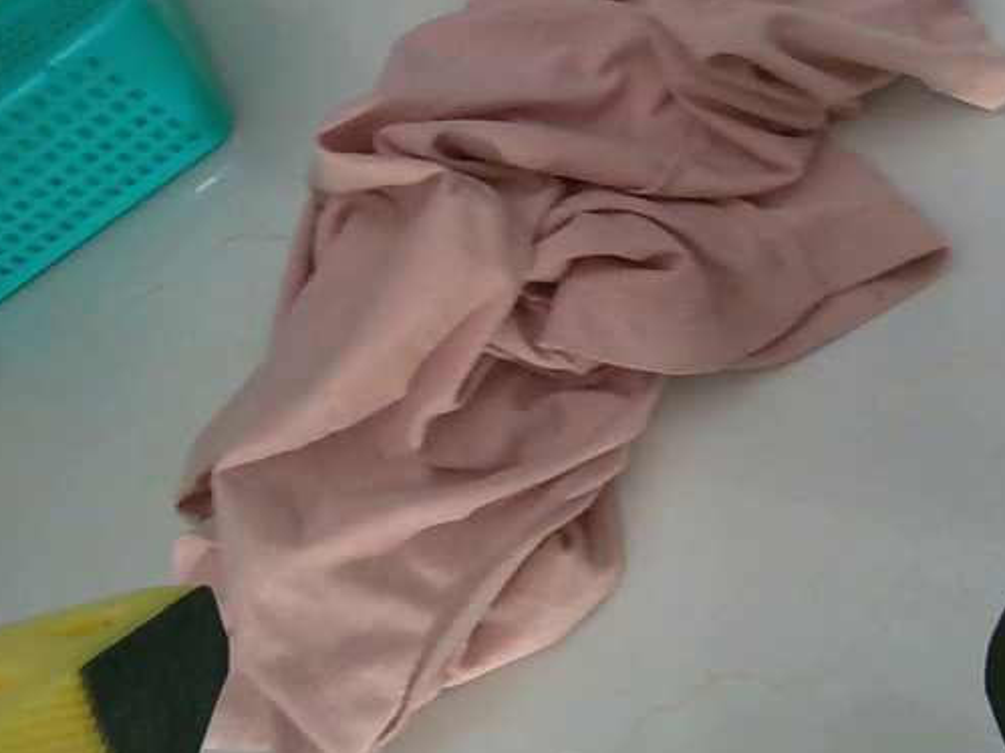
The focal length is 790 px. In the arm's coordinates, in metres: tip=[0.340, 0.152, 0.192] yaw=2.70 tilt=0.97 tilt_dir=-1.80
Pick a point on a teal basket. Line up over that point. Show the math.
Teal basket: pixel (53, 85)
Where the gripper would land: (766, 704)
Error right in the picture ≈ -0.284 m
Error up in the picture ≈ 0.251 m
Picture right, in the arm's axes = (cos(yaw), sin(yaw)) = (cos(2.70), sin(2.70)) = (-0.904, 0.427)
Picture up, in the arm's axes = (-sin(yaw), cos(yaw)) = (-0.427, -0.904)
Move = error right * picture right + error up * picture up = -0.284 * (-0.904, 0.427) + 0.251 * (-0.427, -0.904) = (0.150, -0.348) m
Target = tip + move = (0.340, 0.152) + (0.150, -0.348) = (0.490, -0.196) m
Length of the move = sqrt(0.150^2 + (-0.348)^2) = 0.379 m
Already lined up (within 0.02 m)? 0.379 >= 0.02, so no
